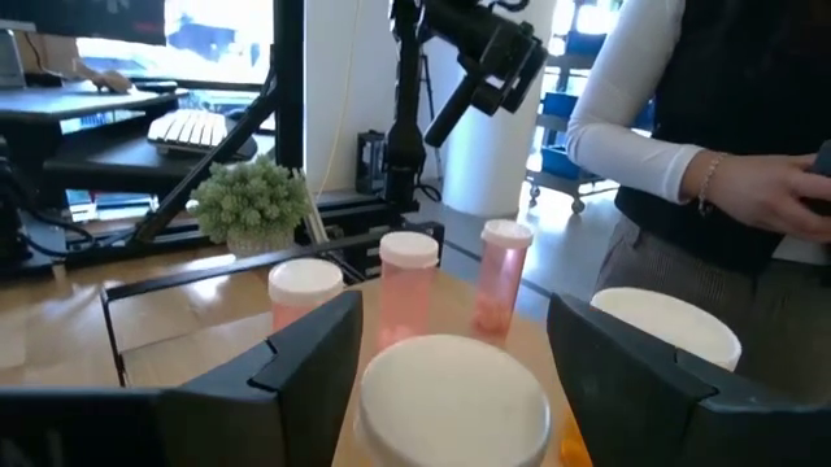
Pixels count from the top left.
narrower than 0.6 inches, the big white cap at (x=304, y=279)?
no
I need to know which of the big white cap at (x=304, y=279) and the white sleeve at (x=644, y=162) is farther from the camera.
white sleeve
